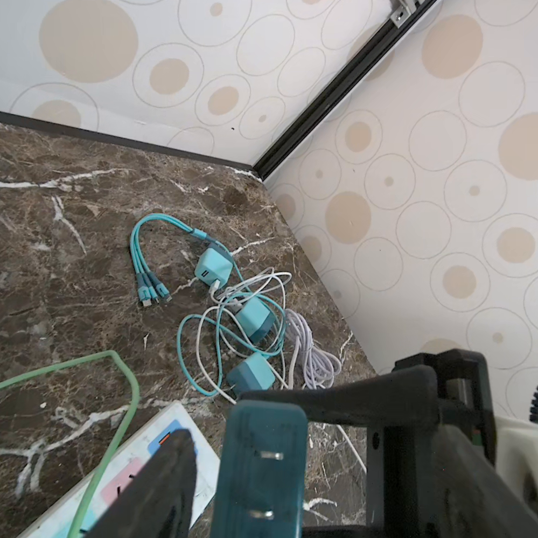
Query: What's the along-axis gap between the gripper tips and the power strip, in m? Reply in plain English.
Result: Along the gripper's pointing direction, the power strip lies ahead of the fingertips by 0.113 meters.
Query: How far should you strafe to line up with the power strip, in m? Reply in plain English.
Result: In the left-right direction, the power strip is displaced from the claw by 0.137 meters left.
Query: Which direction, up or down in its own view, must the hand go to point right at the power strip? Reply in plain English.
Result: In the wrist camera frame, the gripper points at the power strip by going down.
